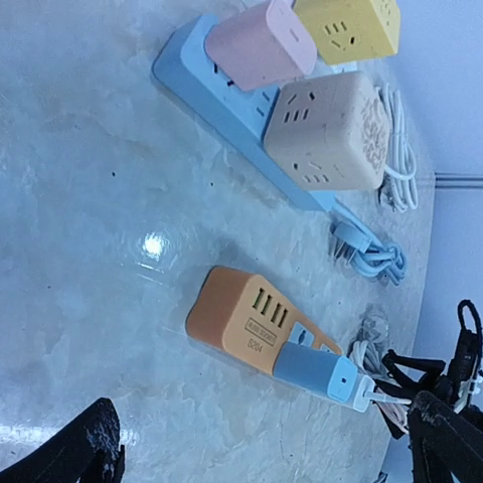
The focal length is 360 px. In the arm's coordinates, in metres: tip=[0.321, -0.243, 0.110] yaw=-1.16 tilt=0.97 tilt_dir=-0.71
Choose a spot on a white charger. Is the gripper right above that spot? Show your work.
White charger: pixel (328, 130)
Going straight down, the gripper lands at: (94, 338)
Gap right in the picture ~ 0.094 m
Gap up in the picture ~ 0.101 m
Picture right, in the arm's axes = (cos(yaw), sin(yaw)) = (cos(-1.16), sin(-1.16)) = (0.399, -0.917)
Picture up, in the arm's axes = (-sin(yaw), cos(yaw)) = (0.917, 0.399)
Move = gap right * picture right + gap up * picture up = 0.094 * (0.399, -0.917) + 0.101 * (0.917, 0.399) = (0.130, -0.046) m
Target = tip + move = (0.321, -0.243) + (0.130, -0.046) = (0.451, -0.289) m
Length of the move = sqrt(0.130**2 + (-0.046)**2) = 0.138 m
Lined up (within 0.02 m)? 0.138 >= 0.02, so no
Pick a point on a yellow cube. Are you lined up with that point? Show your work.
Yellow cube: pixel (350, 30)
Going straight down, the gripper lands at: (94, 338)
Gap right in the picture ~ 0.149 m
Gap up in the picture ~ 0.186 m
Picture right, in the arm's axes = (cos(yaw), sin(yaw)) = (cos(-1.16), sin(-1.16)) = (0.399, -0.917)
Picture up, in the arm's axes = (-sin(yaw), cos(yaw)) = (0.917, 0.399)
Move = gap right * picture right + gap up * picture up = 0.149 * (0.399, -0.917) + 0.186 * (0.917, 0.399) = (0.230, -0.062) m
Target = tip + move = (0.321, -0.243) + (0.230, -0.062) = (0.551, -0.305) m
Length of the move = sqrt(0.230**2 + (-0.062)**2) = 0.238 m
Lined up (within 0.02 m)? 0.238 >= 0.02, so no
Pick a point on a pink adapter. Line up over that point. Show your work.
Pink adapter: pixel (263, 45)
Going straight down, the gripper lands at: (94, 338)
Gap right in the picture ~ 0.057 m
Gap up in the picture ~ 0.139 m
Picture right, in the arm's axes = (cos(yaw), sin(yaw)) = (cos(-1.16), sin(-1.16)) = (0.399, -0.917)
Picture up, in the arm's axes = (-sin(yaw), cos(yaw)) = (0.917, 0.399)
Move = gap right * picture right + gap up * picture up = 0.057 * (0.399, -0.917) + 0.139 * (0.917, 0.399) = (0.150, 0.003) m
Target = tip + move = (0.321, -0.243) + (0.150, 0.003) = (0.471, -0.240) m
Length of the move = sqrt(0.150**2 + 0.003**2) = 0.150 m
Already lined up (within 0.02 m)? 0.150 >= 0.02, so no
